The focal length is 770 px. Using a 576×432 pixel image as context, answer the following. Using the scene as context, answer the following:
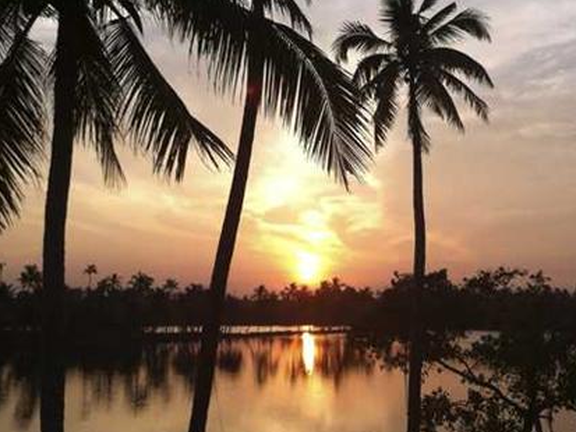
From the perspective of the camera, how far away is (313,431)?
5385 centimetres

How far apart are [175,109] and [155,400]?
6397 cm

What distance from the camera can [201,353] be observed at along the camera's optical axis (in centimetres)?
1509

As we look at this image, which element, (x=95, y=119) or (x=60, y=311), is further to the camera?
(x=95, y=119)

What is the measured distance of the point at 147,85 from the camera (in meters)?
9.53

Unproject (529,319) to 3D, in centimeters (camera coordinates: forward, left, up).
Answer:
(2119, -653, -280)

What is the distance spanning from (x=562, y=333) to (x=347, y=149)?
48.3ft

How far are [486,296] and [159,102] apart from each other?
16.5 meters

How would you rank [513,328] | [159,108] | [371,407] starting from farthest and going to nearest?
1. [371,407]
2. [513,328]
3. [159,108]

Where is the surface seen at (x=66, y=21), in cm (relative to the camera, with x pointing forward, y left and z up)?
(791, 231, 203)

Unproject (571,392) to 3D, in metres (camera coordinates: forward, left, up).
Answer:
(19.95, -7.18, -4.46)

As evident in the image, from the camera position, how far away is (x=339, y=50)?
23.1 metres

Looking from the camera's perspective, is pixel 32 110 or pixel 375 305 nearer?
pixel 32 110

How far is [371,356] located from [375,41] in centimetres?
1040

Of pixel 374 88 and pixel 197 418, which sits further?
pixel 374 88

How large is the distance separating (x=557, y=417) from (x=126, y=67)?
53.5 meters

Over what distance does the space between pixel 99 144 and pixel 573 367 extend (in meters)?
14.7

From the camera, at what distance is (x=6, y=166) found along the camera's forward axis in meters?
8.99

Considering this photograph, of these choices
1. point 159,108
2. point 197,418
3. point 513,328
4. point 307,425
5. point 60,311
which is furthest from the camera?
point 307,425

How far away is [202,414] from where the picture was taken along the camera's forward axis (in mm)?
14808

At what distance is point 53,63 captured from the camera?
876 cm

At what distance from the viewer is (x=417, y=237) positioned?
22471mm

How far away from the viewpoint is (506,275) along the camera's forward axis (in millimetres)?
23227
